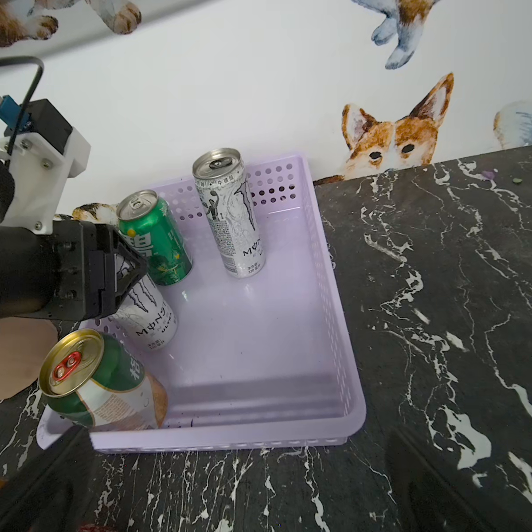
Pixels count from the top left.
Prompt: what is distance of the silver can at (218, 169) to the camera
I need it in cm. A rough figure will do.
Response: It's 31 cm away.

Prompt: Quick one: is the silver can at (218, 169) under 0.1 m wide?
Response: Yes.

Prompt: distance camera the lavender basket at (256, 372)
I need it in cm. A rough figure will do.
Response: The camera is 31 cm from the lavender basket at (256, 372).

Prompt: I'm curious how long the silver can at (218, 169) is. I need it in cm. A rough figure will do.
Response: It's 15 cm long.

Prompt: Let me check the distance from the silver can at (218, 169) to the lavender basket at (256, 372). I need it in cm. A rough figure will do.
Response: It's about 20 cm.

